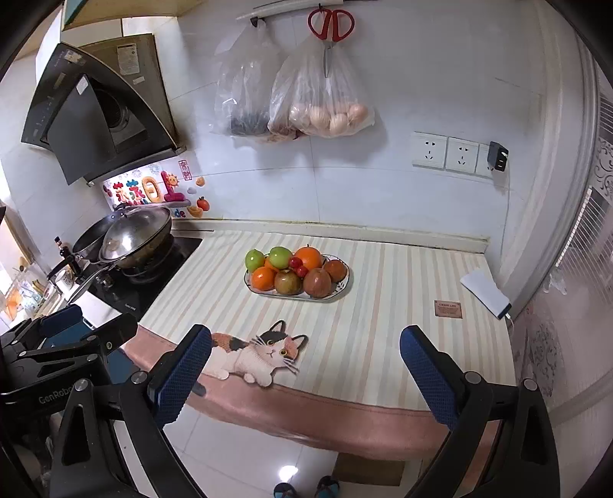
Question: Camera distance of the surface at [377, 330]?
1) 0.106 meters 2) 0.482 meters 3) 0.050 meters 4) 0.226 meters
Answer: 2

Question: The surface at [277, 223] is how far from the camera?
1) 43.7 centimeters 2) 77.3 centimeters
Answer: 2

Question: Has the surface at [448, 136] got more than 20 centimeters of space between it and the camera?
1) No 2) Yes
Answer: 2

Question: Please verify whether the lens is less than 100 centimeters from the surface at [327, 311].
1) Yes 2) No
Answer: 1

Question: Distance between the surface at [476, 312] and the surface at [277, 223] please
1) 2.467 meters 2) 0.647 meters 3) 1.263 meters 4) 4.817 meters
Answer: 2

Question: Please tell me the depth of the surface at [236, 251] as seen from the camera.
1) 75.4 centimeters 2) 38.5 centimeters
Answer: 1

